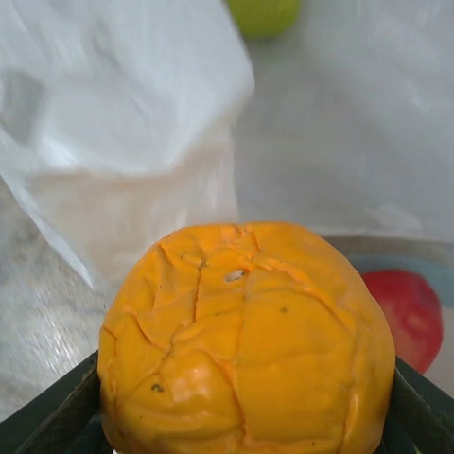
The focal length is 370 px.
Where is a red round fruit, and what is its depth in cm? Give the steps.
Pixel: (405, 317)
Edges: (392, 270), (433, 360)
Size in pixels = sqrt((433 - 392)^2 + (360 - 270)^2) = 99 px
Real size: about 5.1 cm
Distance = focal length * real size / size in pixels = 370 * 5.1 / 99 = 19.1 cm
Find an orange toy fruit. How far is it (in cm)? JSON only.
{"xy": [244, 345], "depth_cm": 6.8}
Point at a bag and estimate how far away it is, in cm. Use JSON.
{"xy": [116, 95], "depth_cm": 14.3}
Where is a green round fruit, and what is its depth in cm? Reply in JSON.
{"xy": [263, 14], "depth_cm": 25.9}
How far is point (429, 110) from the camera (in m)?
0.27
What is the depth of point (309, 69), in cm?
28.1
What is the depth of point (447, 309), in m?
0.23
